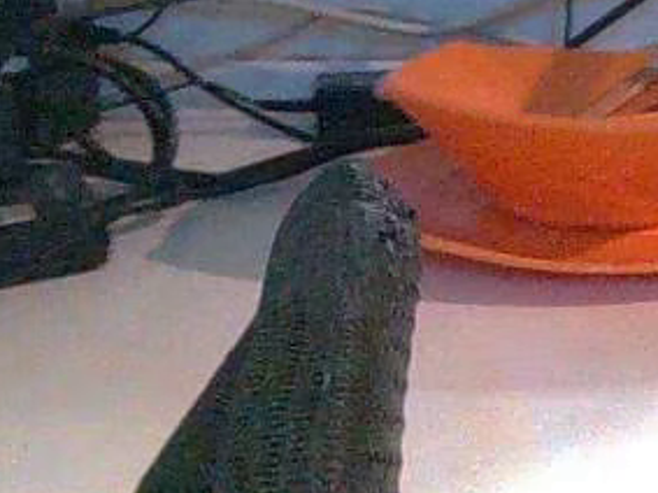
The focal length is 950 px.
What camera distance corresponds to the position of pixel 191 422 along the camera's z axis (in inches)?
2.90

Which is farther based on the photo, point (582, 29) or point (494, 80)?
point (582, 29)

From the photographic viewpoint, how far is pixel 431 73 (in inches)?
17.85

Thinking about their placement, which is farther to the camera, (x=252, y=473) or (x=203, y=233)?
(x=203, y=233)

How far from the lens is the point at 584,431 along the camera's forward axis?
0.25 m

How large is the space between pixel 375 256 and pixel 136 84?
38.6 centimetres

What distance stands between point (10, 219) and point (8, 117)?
0.04m

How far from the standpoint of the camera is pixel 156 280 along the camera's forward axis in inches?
14.98

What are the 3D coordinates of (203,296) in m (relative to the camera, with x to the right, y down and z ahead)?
(-0.045, 0.018, 0.360)

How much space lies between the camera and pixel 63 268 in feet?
1.26

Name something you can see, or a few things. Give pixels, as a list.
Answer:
- orange bowl [598,129]

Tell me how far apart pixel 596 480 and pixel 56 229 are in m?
0.23

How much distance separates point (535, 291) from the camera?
13.19 inches

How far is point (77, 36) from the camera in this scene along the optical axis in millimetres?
578

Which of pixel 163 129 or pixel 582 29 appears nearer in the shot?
pixel 163 129

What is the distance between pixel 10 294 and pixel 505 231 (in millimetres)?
191

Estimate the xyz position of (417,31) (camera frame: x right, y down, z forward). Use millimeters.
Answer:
(56, -136, 591)

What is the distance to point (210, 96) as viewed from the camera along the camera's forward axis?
1.998 ft
